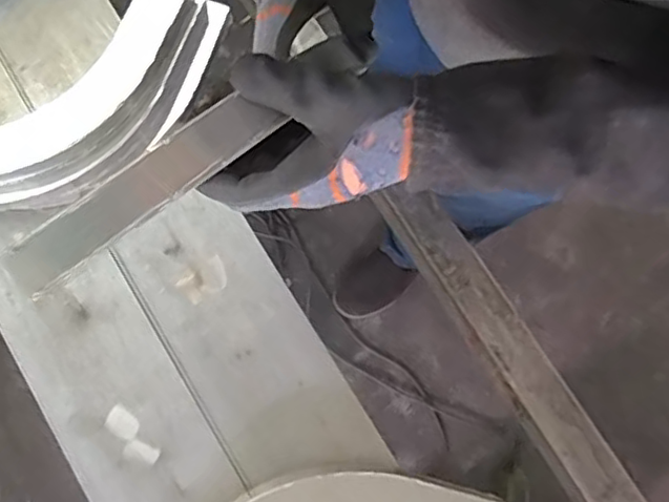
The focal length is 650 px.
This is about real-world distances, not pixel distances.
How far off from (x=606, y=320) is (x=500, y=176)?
1.16 m

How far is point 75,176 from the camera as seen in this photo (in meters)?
0.67

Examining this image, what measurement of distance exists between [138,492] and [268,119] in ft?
1.55

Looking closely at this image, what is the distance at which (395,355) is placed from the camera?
1380 mm

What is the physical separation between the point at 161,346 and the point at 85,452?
13.7cm

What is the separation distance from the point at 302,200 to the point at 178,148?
8.2cm

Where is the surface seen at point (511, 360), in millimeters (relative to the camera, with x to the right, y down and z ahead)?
(216, 137, 861)

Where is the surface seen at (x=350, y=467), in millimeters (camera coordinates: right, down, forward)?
(13, 223, 684)

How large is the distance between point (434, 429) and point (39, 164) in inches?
38.73

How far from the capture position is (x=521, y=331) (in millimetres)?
871

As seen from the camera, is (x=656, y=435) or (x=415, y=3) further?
(x=656, y=435)

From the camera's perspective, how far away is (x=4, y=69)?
0.73 metres

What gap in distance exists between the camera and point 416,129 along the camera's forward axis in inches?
14.50

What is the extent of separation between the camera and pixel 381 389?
137.1 cm

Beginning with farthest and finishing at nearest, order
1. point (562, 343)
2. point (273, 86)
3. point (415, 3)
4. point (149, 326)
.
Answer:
point (562, 343), point (149, 326), point (415, 3), point (273, 86)

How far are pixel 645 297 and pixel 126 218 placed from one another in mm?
1364

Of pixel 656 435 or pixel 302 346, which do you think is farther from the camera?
pixel 656 435

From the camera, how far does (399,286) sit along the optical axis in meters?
1.39

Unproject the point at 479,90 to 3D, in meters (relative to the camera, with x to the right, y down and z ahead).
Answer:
(0.079, -0.090, 0.380)

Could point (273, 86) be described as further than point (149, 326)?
No

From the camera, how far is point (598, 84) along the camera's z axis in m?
0.38

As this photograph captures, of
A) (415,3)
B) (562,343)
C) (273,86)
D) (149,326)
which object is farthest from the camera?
(562,343)

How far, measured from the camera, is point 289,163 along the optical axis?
386 mm
